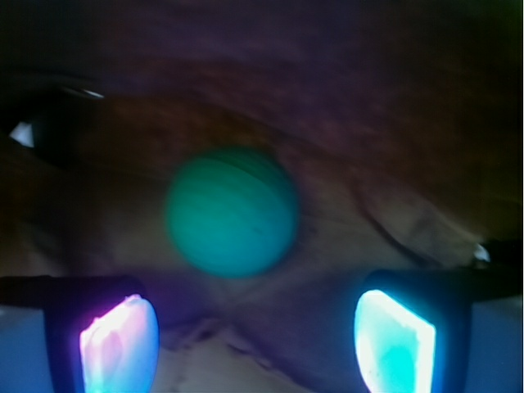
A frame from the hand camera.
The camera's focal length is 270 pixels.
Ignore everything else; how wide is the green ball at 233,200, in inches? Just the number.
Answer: 1.5
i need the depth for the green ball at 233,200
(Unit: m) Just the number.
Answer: 0.074
